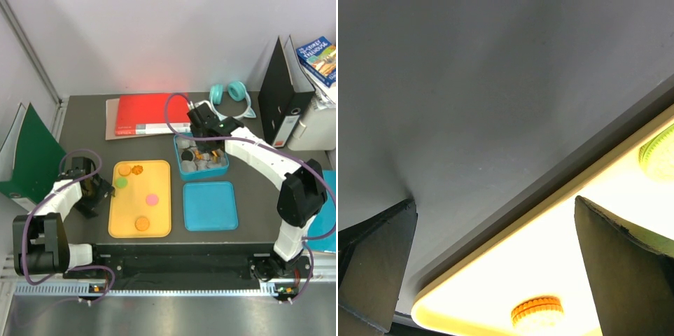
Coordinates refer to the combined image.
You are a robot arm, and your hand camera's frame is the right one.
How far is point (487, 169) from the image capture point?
0.143m

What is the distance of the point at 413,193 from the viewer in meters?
0.143

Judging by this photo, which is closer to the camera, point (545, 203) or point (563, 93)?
point (563, 93)

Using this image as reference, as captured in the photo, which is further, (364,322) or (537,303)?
(537,303)

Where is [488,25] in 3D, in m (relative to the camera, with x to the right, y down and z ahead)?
(-0.006, -0.053, 0.101)

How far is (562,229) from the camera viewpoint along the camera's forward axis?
0.602 feet

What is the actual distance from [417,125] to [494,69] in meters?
0.042

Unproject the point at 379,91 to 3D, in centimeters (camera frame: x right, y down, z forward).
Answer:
(-5.1, -3.1, 10.8)

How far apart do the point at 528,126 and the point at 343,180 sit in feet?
0.310

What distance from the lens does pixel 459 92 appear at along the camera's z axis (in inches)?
4.52

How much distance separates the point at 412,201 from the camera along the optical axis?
0.463 feet

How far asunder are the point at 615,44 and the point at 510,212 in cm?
10.3

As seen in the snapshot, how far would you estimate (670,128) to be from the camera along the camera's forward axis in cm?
13.7

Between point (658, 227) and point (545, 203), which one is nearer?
point (545, 203)

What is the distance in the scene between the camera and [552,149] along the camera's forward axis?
144 mm

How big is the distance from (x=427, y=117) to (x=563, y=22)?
6.7 centimetres

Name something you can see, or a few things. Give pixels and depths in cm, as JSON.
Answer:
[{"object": "grey table", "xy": [475, 105], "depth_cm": 12.0}]

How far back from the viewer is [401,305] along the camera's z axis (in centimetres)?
20.9
